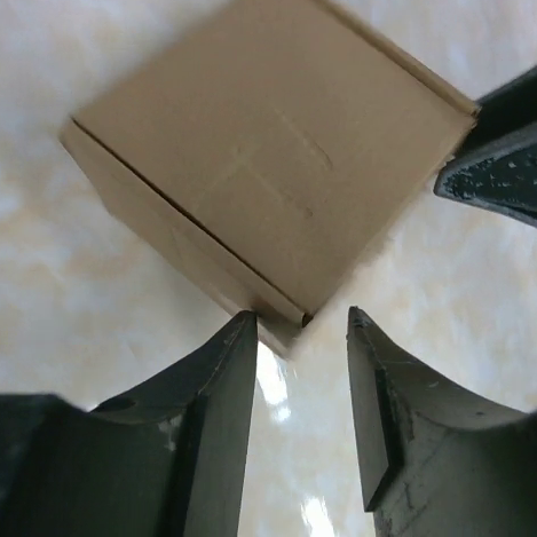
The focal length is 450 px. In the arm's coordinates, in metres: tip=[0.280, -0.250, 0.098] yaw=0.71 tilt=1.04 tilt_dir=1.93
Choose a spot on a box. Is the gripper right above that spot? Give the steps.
Box: pixel (260, 152)
Going straight down, the gripper lands at: (216, 312)
Error right in the picture ≈ -0.014 m (measured parallel to the ground, though from here the point appears right of the landing spot)
Error up in the picture ≈ 0.056 m
Picture right, in the arm's axes = (cos(yaw), sin(yaw)) = (cos(0.71), sin(0.71)) = (0.758, 0.652)
Picture up, in the arm's axes = (-sin(yaw), cos(yaw)) = (-0.652, 0.758)
Move = error right × picture right + error up × picture up = -0.014 × (0.758, 0.652) + 0.056 × (-0.652, 0.758) = (-0.047, 0.033) m
Target = tip + move = (0.280, -0.250) + (-0.047, 0.033) = (0.233, -0.217) m
Distance to move = √((-0.047)² + 0.033²) = 0.057 m
Lined up (within 0.02 m)? 0.057 ≥ 0.02, so no
